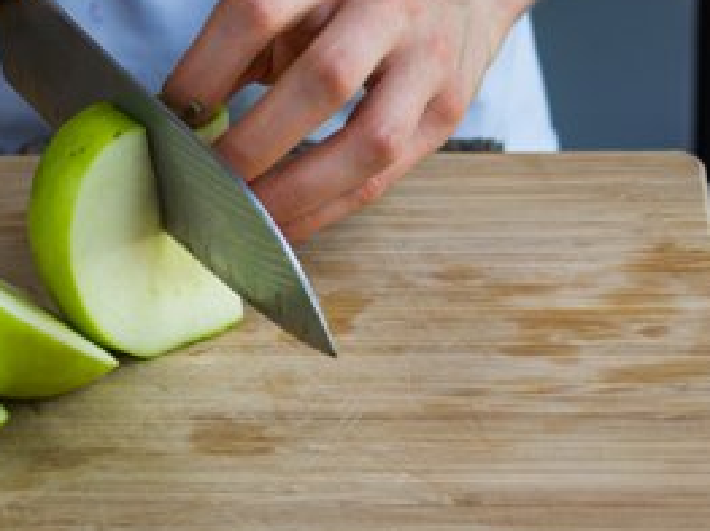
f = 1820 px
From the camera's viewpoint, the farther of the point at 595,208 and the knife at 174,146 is the point at 595,208.
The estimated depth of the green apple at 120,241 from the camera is 59.3 centimeters.
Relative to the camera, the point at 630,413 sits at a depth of 56.1 centimeters.
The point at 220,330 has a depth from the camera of 61.1 centimeters.
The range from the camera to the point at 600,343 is 59.4 centimeters.
